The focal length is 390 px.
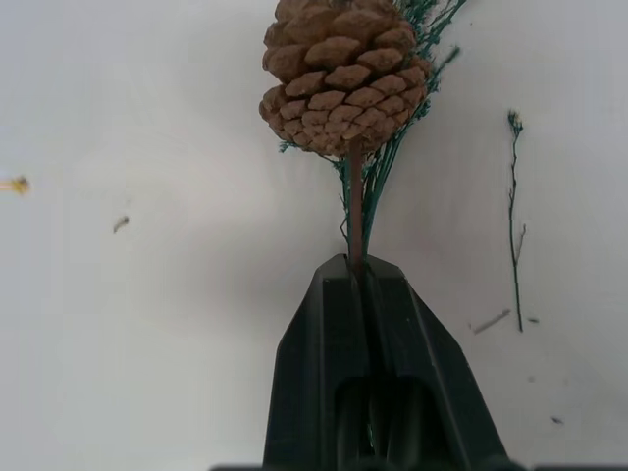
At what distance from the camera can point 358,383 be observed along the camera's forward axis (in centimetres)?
6.2

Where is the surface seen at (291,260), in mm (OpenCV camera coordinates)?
(-6, 7, 114)

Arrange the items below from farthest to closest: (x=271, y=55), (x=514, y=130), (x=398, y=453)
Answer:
(x=514, y=130), (x=271, y=55), (x=398, y=453)

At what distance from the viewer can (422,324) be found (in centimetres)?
6.9

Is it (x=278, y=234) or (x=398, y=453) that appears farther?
(x=278, y=234)

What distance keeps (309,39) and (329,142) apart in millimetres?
22

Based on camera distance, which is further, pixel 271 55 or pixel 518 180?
pixel 518 180

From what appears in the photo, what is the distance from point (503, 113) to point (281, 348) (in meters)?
0.092

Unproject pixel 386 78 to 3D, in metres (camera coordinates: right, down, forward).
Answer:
(0.015, -0.034, 0.082)

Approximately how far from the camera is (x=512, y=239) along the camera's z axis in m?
0.115

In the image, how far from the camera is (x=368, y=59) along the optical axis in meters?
0.081

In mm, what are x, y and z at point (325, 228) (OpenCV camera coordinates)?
(3, -3, 113)

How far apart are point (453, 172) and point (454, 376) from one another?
2.60 inches

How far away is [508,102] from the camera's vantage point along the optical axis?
0.110 meters

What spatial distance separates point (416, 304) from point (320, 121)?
4.3 cm

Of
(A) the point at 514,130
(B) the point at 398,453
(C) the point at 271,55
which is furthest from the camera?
(A) the point at 514,130

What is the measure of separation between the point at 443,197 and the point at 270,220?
0.050 m

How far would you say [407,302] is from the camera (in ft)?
0.238

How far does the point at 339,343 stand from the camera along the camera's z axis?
2.58 inches

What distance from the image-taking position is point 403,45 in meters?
0.084

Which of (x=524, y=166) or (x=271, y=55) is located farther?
(x=524, y=166)

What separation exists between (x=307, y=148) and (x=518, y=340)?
83mm

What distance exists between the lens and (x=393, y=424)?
6.4 centimetres
